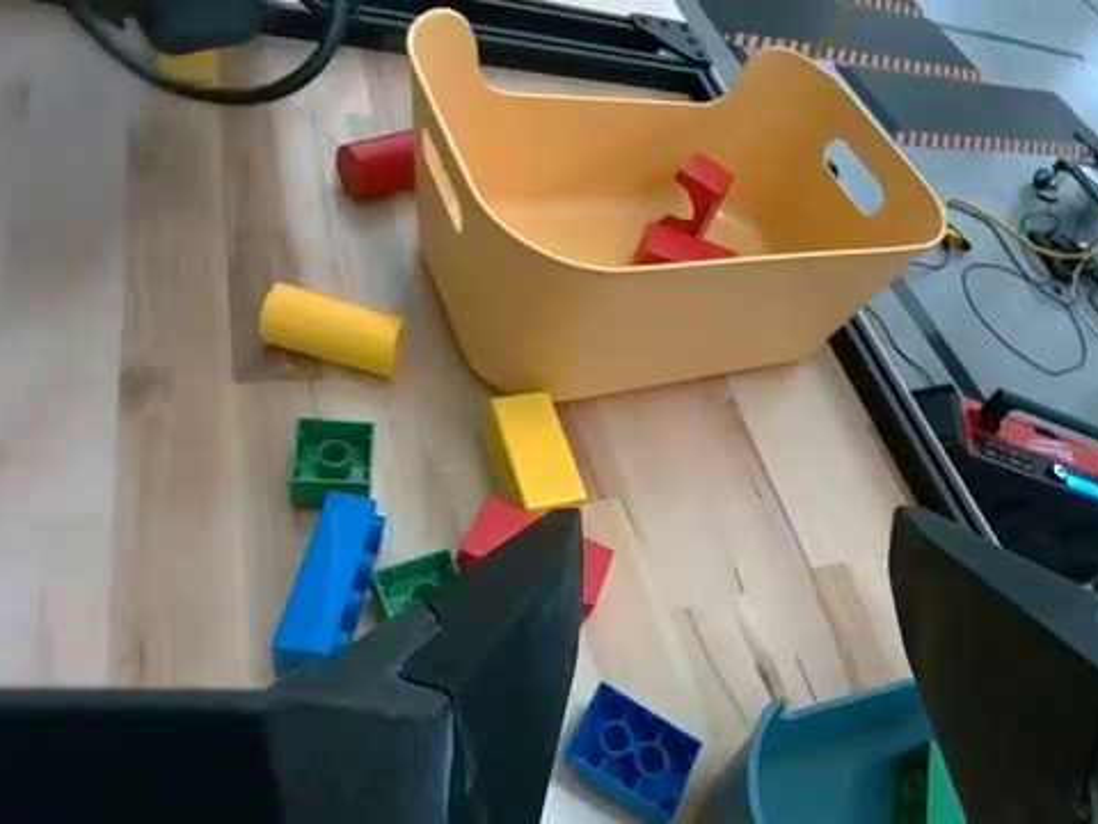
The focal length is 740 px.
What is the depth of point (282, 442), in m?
0.33
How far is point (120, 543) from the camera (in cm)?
28.1
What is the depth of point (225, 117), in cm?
43.2
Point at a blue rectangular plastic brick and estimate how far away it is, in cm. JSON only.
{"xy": [314, 628], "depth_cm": 25.7}
